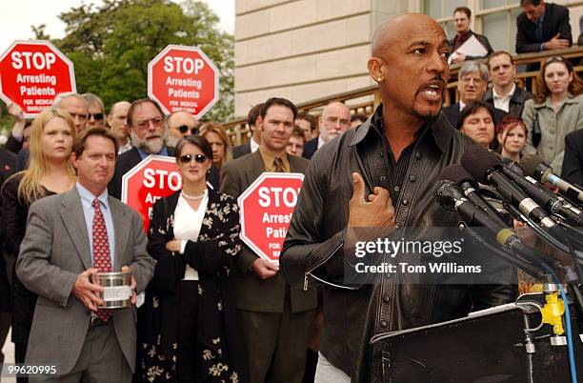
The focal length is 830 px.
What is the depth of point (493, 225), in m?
2.01
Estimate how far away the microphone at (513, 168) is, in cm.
220.2
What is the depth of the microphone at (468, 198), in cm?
214.5
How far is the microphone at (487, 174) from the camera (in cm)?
210.0
